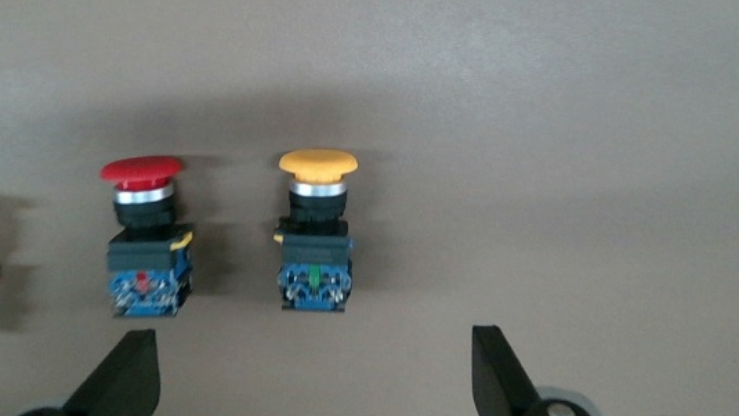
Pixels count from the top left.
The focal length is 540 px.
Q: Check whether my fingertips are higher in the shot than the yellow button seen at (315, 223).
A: no
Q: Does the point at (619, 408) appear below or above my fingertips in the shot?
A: below
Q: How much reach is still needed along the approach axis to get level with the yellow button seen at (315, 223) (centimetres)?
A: 10.3 cm
